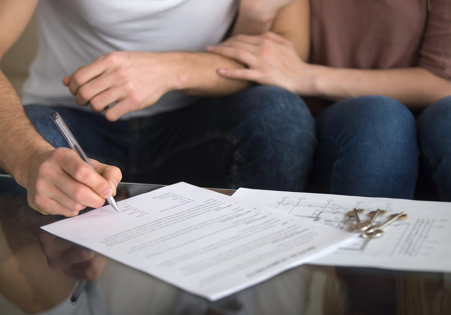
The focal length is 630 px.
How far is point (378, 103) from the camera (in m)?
0.99
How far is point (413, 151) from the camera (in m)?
0.96
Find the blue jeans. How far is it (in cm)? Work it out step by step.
Location: (200, 141)
Edge pixels: (38, 130), (315, 144)
Size in pixels = sqrt((315 - 38)^2 + (144 - 130)^2) = 277 px
Real size: about 50.1 cm
Distance from the camera = focal length * real size / size in pixels = 630 * 50.1 / 277 = 113.9 cm
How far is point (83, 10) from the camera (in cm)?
117.5
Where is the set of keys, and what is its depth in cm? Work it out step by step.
Location: (369, 224)
Edge pixels: (349, 227), (407, 217)
Size in pixels = sqrt((407 - 349)^2 + (227 - 217)^2) = 59 px
Real size: about 6.3 cm
Distance from the camera = focal length * real size / size in pixels = 630 * 6.3 / 59 = 67.3 cm
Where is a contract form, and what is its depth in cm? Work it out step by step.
Location: (199, 238)
Edge pixels: (41, 227), (352, 238)
Size in pixels = sqrt((352 - 41)^2 + (238 - 227)^2) = 311 px
Real size: about 33.5 cm
Distance from the camera = focal length * real size / size in pixels = 630 * 33.5 / 311 = 67.9 cm
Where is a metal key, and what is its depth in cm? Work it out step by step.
Location: (385, 223)
Edge pixels: (366, 232), (404, 213)
Size in pixels = sqrt((404 - 366)^2 + (232 - 213)^2) = 42 px
Real size: about 4.7 cm
Distance from the camera = focal length * real size / size in pixels = 630 * 4.7 / 42 = 70.5 cm
